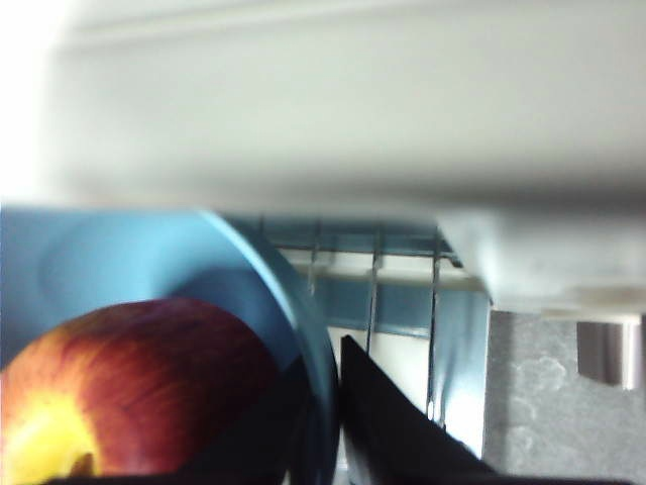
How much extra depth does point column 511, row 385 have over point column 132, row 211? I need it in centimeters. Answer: 8.0 cm
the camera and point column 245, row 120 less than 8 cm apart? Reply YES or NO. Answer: NO
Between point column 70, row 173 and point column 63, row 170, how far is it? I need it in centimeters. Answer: 0.3 cm
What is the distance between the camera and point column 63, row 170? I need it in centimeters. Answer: 14.1 cm
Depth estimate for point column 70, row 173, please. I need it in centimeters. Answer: 14.3 cm
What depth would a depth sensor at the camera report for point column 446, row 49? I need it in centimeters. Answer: 11.8 cm
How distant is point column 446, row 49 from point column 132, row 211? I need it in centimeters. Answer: 9.3 cm
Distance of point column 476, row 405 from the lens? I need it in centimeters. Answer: 19.8 cm
